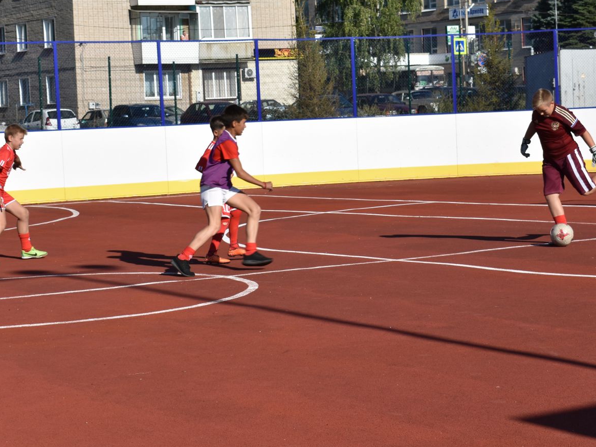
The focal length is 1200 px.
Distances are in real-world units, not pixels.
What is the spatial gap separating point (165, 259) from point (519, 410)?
8432 mm

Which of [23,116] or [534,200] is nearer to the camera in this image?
[534,200]

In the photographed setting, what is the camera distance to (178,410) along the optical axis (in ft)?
24.0

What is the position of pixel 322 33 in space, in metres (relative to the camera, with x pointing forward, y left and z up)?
(77.19, -1.55, 12.15)

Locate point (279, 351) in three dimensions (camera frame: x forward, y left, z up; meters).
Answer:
(8.92, 0.14, -0.95)

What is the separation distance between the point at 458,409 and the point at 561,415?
615mm

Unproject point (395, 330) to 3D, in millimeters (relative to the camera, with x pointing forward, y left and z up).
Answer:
(9557, -774, -854)

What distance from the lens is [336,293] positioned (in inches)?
456

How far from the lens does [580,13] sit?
227ft

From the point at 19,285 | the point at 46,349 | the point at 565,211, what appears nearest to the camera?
the point at 46,349

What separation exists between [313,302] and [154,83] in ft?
63.1

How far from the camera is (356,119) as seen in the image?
27.7 meters

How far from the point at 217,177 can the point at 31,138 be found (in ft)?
42.0

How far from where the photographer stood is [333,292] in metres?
11.6

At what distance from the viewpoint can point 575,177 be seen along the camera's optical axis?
14.8m

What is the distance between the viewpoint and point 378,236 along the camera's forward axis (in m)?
16.6

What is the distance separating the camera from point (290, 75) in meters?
28.8

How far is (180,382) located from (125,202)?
1681cm

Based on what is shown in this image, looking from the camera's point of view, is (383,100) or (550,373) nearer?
(550,373)

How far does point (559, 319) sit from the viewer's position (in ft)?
31.8

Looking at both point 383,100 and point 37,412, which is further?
point 383,100

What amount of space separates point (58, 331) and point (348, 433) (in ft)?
13.6

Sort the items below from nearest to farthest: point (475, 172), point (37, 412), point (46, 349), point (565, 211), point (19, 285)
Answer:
point (37, 412)
point (46, 349)
point (19, 285)
point (565, 211)
point (475, 172)
